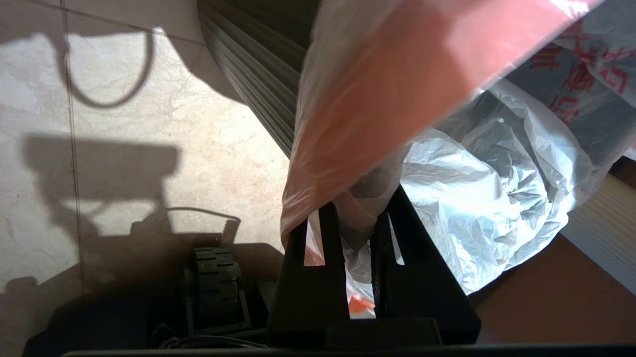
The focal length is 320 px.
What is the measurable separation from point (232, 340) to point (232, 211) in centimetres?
18.8

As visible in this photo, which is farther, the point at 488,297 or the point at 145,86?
the point at 488,297

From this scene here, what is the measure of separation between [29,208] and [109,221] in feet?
0.276

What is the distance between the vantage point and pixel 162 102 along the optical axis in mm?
364

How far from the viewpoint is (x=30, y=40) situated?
29.0 centimetres

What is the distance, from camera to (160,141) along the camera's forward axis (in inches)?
15.45

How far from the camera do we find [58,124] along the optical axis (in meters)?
0.340

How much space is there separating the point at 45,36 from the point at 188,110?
0.138 metres

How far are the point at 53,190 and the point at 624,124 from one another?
1.765 feet

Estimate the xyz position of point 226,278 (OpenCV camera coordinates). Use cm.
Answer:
(-12.7, 13.5, 45.1)

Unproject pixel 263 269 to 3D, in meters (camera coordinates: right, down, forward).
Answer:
(-0.104, 0.170, 0.625)

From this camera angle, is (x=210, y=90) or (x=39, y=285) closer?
(x=210, y=90)

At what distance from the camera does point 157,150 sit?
39.9 centimetres

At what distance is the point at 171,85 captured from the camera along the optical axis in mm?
357

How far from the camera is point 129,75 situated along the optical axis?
1.100 feet

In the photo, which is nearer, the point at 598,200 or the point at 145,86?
the point at 145,86

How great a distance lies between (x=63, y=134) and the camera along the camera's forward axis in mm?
348
